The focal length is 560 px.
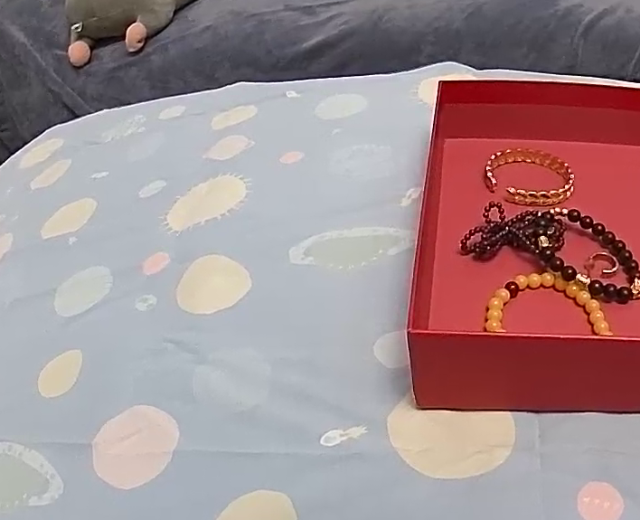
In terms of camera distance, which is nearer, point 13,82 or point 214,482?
point 214,482

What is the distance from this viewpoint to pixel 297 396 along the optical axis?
9.84 inches

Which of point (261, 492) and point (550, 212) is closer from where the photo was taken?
point (261, 492)

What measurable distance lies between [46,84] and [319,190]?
935 millimetres

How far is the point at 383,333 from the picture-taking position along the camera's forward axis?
0.27 meters

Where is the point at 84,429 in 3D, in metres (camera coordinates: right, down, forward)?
(-0.126, 0.080, 0.263)

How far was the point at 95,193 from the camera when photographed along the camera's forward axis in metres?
0.46

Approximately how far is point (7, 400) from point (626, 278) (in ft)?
1.19

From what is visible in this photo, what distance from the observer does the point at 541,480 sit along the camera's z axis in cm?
19.2

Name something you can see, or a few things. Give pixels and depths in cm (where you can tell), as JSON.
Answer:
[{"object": "dark bead string", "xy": [556, 245]}, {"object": "table", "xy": [213, 417], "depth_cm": 25.1}, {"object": "orange bead bracelet", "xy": [546, 304]}, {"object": "gold bangle", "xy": [531, 174]}]

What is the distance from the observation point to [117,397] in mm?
274

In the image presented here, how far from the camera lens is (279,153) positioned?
1.406 feet

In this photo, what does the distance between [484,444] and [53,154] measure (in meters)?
0.54

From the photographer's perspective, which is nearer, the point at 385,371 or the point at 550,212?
the point at 385,371

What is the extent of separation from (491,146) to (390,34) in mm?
565

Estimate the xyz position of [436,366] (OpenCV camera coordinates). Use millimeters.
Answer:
(44, 41, 208)

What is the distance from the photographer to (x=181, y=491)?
0.22m

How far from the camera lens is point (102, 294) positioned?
344mm
